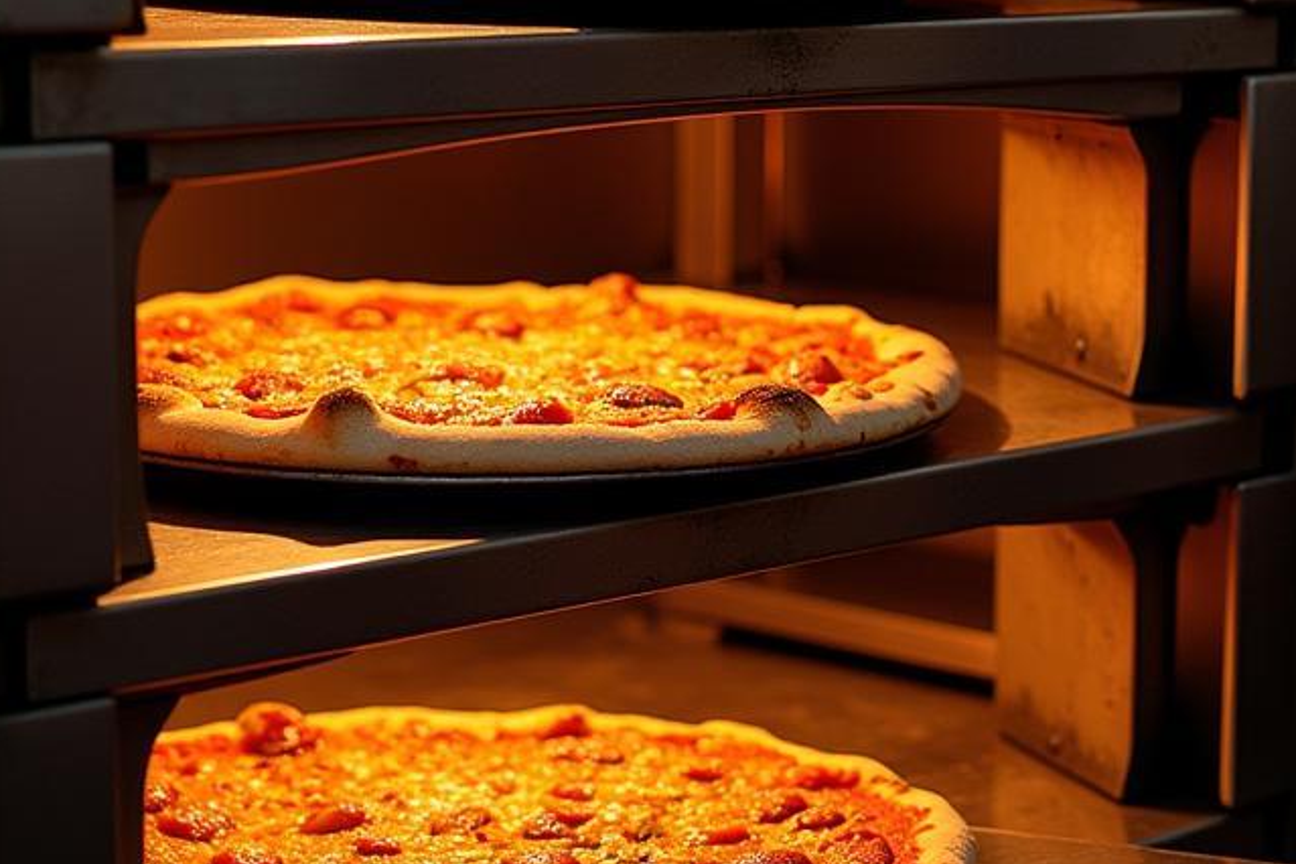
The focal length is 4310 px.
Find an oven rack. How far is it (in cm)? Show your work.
Location: (605, 69)
Opposite edges: (35, 100), (1280, 37)
Span in pixels = sqrt((1280 - 35)**2 + (100 - 37)**2) = 1247 px
True span ~ 45.7 cm
Depth = focal length * true span / span in pixels = 4310 * 45.7 / 1247 = 158.0 cm
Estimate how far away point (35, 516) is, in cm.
144.5
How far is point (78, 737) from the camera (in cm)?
146.3
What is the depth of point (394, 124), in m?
1.552
